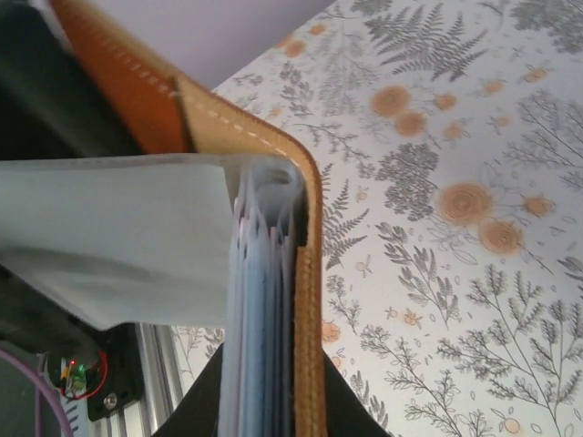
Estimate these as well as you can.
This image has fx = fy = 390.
(1) Find the distance between the point at (465, 331) and the point at (211, 71). (in m) Reply in plain English.
Solution: The segment joining the point at (465, 331) and the point at (211, 71) has a length of 0.485 m.
(2) Distance, the point at (312, 33) to the point at (264, 45)? (in m) Reply in plain English.
Solution: The distance from the point at (312, 33) to the point at (264, 45) is 0.088 m.
(3) how far the point at (203, 26) from the point at (348, 256)
(in m) Reply in plain English.
Solution: The distance separating the point at (203, 26) and the point at (348, 256) is roughly 0.381 m.
(4) What's the distance to the point at (1, 417) from the camera position? (in m) Reply in plain English.
Solution: The point at (1, 417) has a depth from the camera of 0.459 m.
(5) Estimate how far from the lens the point at (203, 26) is. (in m) Reply in plain English.
Solution: From the lens, the point at (203, 26) is about 0.532 m away.
(6) Camera distance of the point at (264, 45)? (in m) Reply in plain English.
Solution: The z-distance from the camera to the point at (264, 45) is 0.583 m.
(7) Give the depth of the point at (348, 256) relative to the camera. (in m) Reply in plain English.
Solution: Along the camera's viewing axis, the point at (348, 256) is 0.373 m out.
(8) closest to cam between the point at (465, 331) and the point at (211, 71)? Reply in plain English.
Solution: When the point at (465, 331) and the point at (211, 71) are compared by distance to the camera, the closer is the point at (465, 331).
